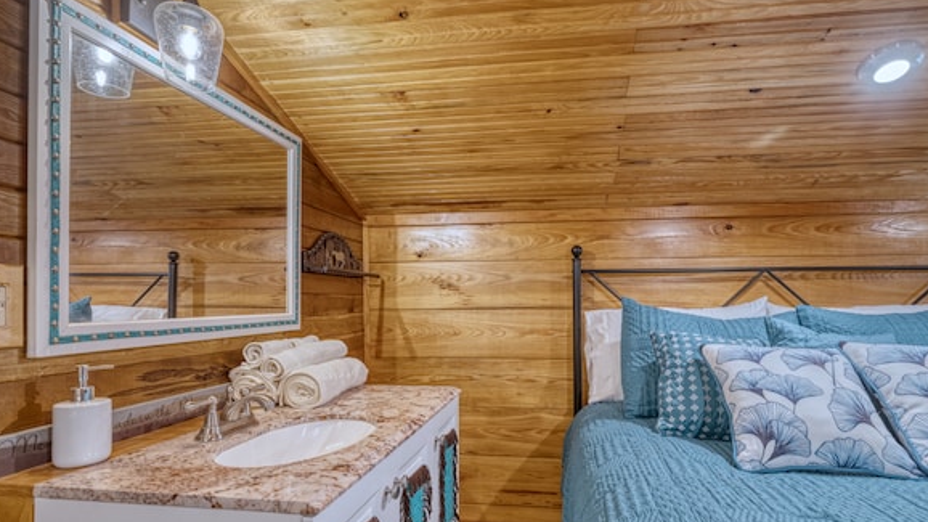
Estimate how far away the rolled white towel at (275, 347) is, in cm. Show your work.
Edges: (243, 362), (317, 336)
Real span ≈ 24.7 cm
Span in pixels = √((317 - 243)² + (362 - 336)²) = 78 px
Focal length ≈ 470 px
Depth = focal length × real span / span in pixels = 470 × 24.7 / 78 = 148.8 cm
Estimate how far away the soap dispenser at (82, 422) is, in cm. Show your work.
Edges: (82, 364), (82, 467)
Real span ≈ 19.8 cm
Span in pixels = 467 - 364 = 103 px
Depth = focal length × real span / span in pixels = 470 × 19.8 / 103 = 90.3 cm
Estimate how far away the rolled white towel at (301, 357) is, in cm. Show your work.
Edges: (261, 372), (344, 342)
Real span ≈ 27.2 cm
Span in pixels = √((344 - 261)² + (372 - 342)²) = 88 px
Depth = focal length × real span / span in pixels = 470 × 27.2 / 88 = 145.3 cm
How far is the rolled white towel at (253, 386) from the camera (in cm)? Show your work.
Edges: (229, 384), (278, 384)
Real span ≈ 14.0 cm
Span in pixels = 278 - 229 = 49 px
Depth = focal length × real span / span in pixels = 470 × 14.0 / 49 = 134.3 cm
